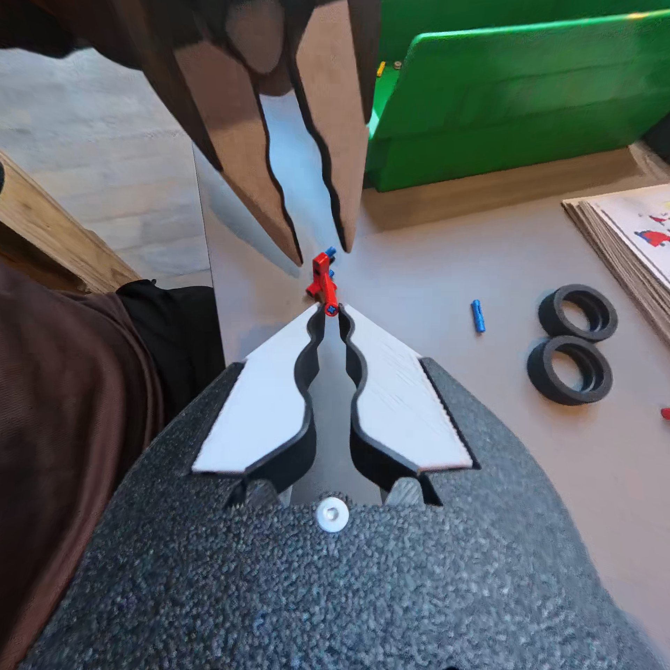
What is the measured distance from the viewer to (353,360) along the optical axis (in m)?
0.10

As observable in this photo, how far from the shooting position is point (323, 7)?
0.347 ft

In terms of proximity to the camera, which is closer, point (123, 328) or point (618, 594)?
point (618, 594)

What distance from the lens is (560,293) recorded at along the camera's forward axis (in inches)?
7.48

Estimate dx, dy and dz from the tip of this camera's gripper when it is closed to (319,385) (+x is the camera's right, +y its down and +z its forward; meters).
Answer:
(-0.009, 0.045, 0.022)

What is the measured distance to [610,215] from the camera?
8.57 inches

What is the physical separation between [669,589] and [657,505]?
38mm

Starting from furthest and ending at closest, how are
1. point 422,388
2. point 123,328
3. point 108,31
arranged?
point 123,328 > point 108,31 > point 422,388

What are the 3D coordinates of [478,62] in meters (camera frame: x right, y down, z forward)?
(0.081, -0.154, 0.159)

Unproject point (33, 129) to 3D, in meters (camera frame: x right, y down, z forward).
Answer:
(-1.355, -0.925, 1.264)

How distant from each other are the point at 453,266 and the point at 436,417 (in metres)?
0.17

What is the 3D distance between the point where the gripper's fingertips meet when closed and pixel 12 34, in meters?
0.27

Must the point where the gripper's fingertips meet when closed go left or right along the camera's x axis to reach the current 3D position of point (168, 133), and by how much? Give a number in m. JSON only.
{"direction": "left", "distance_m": 0.761}

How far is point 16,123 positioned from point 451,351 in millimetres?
2112

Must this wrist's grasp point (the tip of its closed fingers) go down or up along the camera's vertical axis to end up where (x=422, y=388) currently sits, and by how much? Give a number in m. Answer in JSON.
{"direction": "down", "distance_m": 0.030}

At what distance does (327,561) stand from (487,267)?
8.79 inches

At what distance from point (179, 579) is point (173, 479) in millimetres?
21

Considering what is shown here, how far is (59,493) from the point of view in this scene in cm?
16.0

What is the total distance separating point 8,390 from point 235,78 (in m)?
0.20

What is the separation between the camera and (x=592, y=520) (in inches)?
5.93

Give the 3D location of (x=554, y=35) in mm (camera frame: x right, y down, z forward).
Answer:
(122, -166, 155)

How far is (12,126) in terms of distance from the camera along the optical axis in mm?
1263

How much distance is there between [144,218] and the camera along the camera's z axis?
108.3 centimetres

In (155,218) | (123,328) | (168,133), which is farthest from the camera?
(168,133)

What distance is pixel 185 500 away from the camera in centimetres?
5.7

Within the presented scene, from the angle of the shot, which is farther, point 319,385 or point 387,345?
point 319,385

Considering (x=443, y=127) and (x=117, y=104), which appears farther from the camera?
(x=117, y=104)
